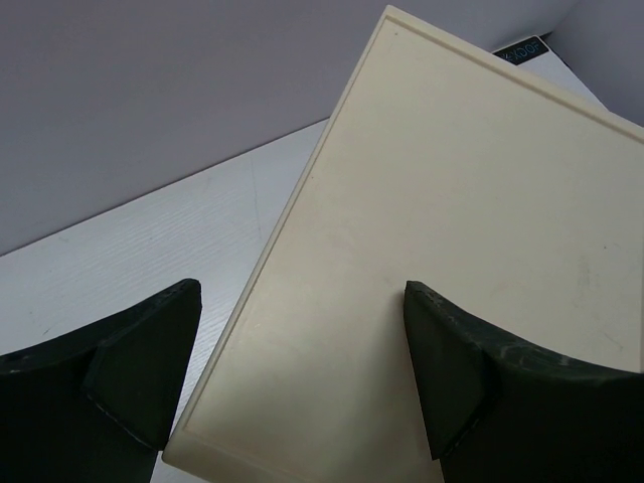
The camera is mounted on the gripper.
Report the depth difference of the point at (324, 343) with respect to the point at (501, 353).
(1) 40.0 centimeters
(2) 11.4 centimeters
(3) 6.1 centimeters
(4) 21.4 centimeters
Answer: (3) 6.1 centimeters
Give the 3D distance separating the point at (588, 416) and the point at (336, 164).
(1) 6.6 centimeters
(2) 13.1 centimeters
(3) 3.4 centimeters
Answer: (2) 13.1 centimeters
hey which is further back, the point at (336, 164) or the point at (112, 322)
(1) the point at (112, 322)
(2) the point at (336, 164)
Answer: (2) the point at (336, 164)
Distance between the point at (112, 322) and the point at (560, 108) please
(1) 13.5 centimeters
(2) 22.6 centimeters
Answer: (2) 22.6 centimeters
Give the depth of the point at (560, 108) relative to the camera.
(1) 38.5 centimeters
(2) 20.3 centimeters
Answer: (2) 20.3 centimeters
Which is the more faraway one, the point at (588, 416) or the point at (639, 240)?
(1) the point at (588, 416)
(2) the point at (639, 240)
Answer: (2) the point at (639, 240)
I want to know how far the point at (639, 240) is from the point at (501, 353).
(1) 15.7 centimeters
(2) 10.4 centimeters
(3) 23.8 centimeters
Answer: (1) 15.7 centimeters
